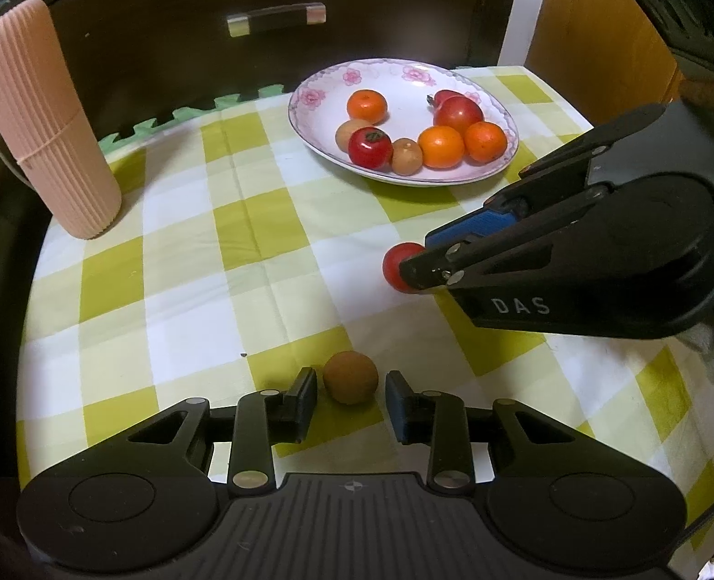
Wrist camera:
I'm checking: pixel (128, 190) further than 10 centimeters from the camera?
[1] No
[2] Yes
[2] Yes

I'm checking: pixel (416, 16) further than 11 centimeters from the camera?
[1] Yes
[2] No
[1] Yes

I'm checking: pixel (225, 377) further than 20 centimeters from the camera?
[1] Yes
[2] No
[2] No

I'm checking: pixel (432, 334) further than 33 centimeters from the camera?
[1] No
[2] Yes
[1] No

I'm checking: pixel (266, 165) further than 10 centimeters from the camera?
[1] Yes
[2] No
[1] Yes

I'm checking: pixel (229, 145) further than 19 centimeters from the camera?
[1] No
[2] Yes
[2] Yes

